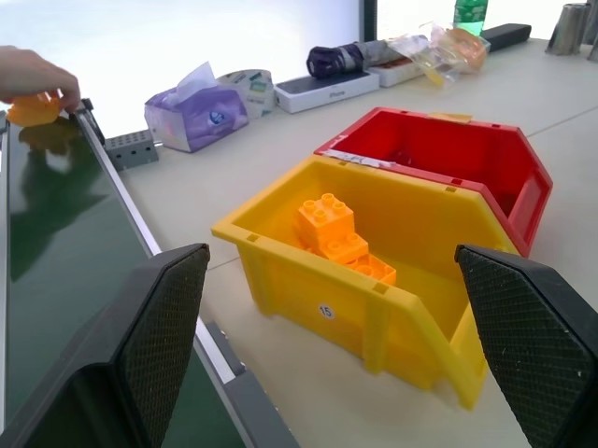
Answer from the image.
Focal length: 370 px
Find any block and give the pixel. [33, 109]
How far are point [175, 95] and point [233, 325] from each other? 0.389 m
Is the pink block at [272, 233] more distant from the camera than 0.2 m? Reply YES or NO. Can't see any pink block
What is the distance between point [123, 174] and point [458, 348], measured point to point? 0.468 m
